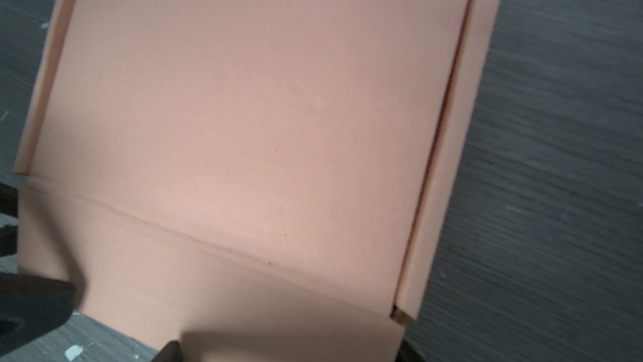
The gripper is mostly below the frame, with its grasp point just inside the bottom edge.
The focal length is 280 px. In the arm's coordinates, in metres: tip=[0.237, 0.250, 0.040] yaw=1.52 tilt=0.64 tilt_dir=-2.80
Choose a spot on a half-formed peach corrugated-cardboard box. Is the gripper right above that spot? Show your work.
Half-formed peach corrugated-cardboard box: at (258, 78)
Where the gripper would land: (283, 353)
Offset right in the picture ≈ -0.002 m
Offset up in the picture ≈ 0.083 m
Picture right, in the arm's axes = (cos(yaw), sin(yaw)) = (cos(1.52), sin(1.52)) = (0.051, 0.999)
Picture up, in the arm's axes = (-sin(yaw), cos(yaw)) = (-0.999, 0.051)
Move = offset right × picture right + offset up × picture up = -0.002 × (0.051, 0.999) + 0.083 × (-0.999, 0.051) = (-0.083, 0.002) m
New position = tip + move = (0.237, 0.250) + (-0.083, 0.002) = (0.154, 0.252) m
Length of the move = √((-0.083)² + 0.002²) = 0.083 m
Lined up (within 0.02 m)? 0.083 ≥ 0.02, so no
